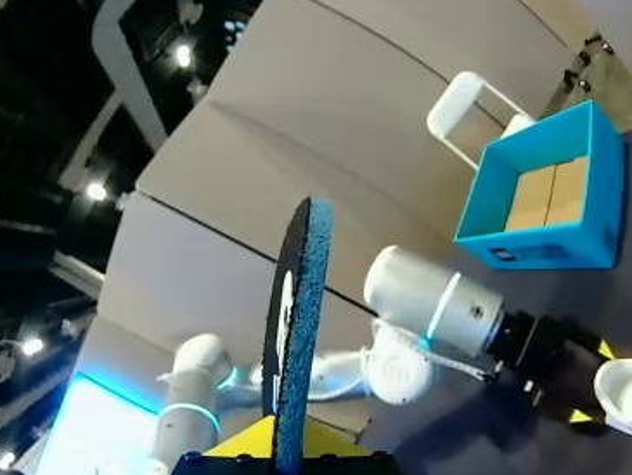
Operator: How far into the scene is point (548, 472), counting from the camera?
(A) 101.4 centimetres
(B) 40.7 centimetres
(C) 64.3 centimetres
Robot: B
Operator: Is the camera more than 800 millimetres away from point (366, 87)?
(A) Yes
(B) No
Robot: A
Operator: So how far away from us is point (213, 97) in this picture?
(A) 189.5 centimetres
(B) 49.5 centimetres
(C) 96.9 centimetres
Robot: A
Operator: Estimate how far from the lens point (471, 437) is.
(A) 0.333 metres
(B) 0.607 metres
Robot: B
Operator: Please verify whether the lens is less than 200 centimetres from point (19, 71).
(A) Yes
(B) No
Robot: B
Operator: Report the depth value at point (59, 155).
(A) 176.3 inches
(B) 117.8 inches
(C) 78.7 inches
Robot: A
